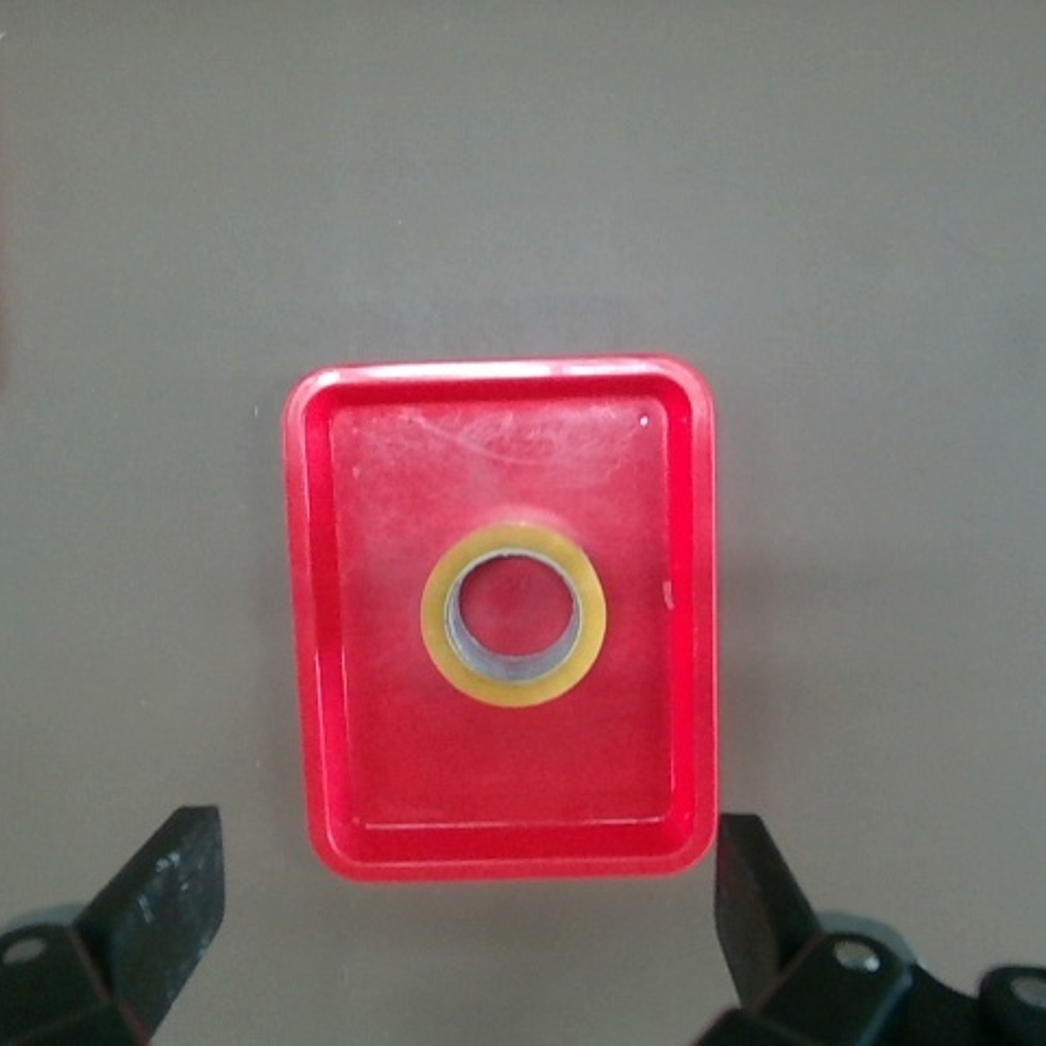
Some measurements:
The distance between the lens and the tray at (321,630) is 54.2 centimeters.
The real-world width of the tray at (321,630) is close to 26.7 centimeters.
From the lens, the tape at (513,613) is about 55.9 centimeters away.
